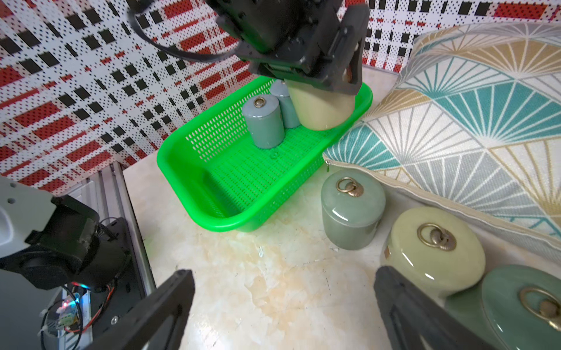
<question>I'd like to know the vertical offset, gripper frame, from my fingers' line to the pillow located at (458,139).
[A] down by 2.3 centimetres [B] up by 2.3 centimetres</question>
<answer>B</answer>
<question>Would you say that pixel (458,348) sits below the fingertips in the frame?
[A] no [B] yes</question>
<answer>B</answer>
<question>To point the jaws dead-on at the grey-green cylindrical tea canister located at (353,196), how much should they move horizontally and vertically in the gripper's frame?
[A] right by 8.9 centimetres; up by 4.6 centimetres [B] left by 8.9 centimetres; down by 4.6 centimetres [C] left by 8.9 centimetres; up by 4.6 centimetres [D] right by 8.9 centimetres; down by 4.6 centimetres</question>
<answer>D</answer>
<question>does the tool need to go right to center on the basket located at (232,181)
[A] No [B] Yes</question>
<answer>A</answer>
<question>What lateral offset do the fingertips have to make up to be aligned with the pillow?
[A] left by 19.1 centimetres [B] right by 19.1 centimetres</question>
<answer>B</answer>
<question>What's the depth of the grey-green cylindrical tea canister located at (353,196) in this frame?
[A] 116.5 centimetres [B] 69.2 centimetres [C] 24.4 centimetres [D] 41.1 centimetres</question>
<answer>C</answer>
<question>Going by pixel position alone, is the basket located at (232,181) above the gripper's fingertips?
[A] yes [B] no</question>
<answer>A</answer>
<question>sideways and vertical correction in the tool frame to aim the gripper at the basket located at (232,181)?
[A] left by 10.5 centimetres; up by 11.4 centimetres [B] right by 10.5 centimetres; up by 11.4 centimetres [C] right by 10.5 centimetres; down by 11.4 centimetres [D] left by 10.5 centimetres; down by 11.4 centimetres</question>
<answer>D</answer>
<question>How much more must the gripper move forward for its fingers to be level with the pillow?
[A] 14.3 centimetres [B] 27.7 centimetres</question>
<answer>A</answer>
